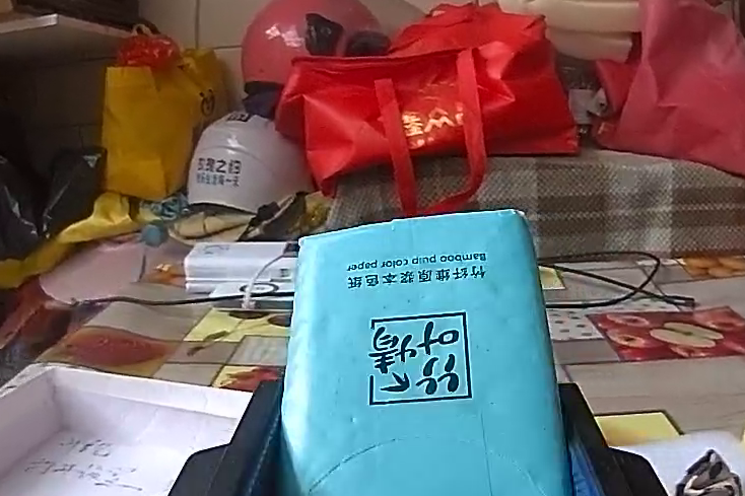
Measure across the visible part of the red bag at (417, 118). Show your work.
Physical size ≈ 37.8 cm
Edge pixels: (307, 158), (556, 68)
Size in the image = √((556 − 307)² + (158 − 68)²) = 265 px
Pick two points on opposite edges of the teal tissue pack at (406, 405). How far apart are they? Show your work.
Physical size ≈ 4.6 cm
Edge pixels: (283, 414), (556, 396)
Size in the image = √((556 − 283)² + (414 − 396)²) = 274 px
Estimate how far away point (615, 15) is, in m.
0.882
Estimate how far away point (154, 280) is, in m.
0.668
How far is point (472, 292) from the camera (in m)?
0.113
